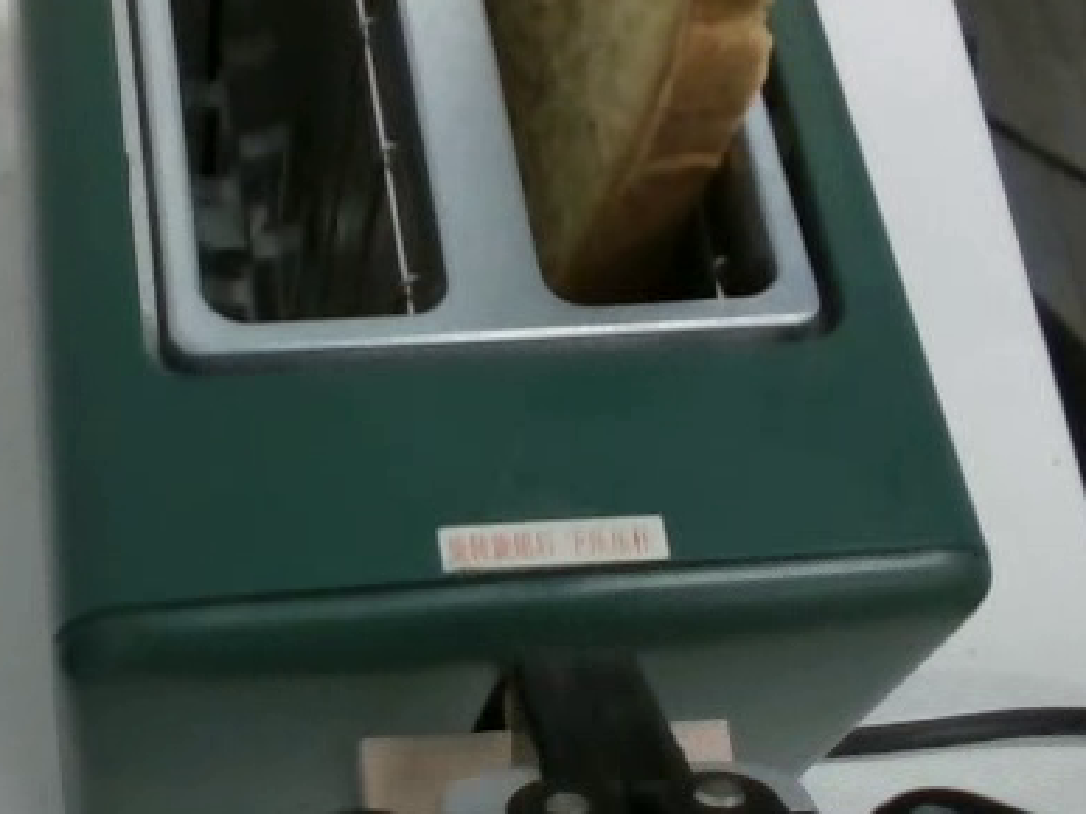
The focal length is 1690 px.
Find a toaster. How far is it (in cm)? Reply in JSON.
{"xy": [366, 470], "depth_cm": 21.9}
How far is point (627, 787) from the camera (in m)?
0.156
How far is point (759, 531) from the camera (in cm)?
22.1
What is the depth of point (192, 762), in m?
0.244
